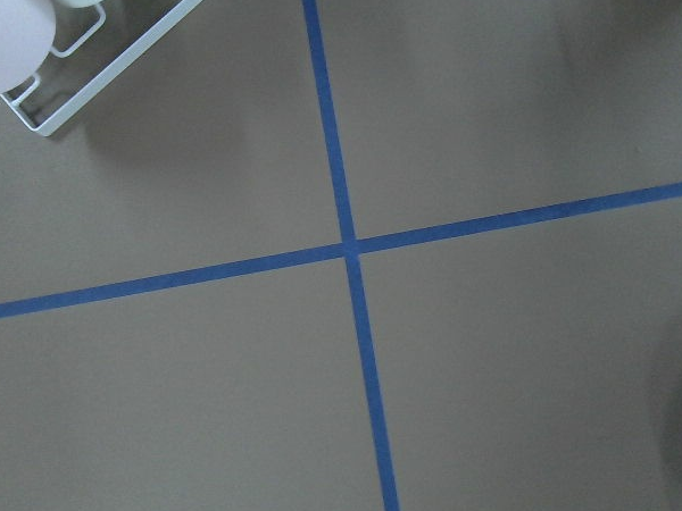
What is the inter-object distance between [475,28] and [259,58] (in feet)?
0.508

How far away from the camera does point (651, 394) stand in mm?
353

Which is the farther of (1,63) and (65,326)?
(65,326)

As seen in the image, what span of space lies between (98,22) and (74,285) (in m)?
0.192

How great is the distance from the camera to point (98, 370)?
36.5cm

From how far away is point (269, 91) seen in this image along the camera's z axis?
0.376 meters

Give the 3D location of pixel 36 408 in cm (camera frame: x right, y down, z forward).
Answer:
(-21.2, 10.7, 36.5)

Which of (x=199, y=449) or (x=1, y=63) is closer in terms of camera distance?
(x=1, y=63)

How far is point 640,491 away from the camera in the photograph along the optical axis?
0.348 meters

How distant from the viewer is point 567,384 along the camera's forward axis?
1.165 ft

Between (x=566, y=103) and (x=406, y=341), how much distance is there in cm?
19.9

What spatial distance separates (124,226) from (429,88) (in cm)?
23.6

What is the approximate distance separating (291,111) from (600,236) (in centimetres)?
23.0

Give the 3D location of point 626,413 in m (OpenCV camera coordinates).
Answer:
(0.189, 0.105, 0.352)

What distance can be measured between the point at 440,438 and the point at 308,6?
31.7cm

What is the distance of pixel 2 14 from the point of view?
27.5 cm

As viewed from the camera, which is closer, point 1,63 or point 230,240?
point 1,63

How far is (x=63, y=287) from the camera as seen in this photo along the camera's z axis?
37.1cm

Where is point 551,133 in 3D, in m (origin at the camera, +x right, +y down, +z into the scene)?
(0.146, -0.085, 0.368)

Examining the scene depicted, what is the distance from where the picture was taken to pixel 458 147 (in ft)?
1.211

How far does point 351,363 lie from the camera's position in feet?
1.182
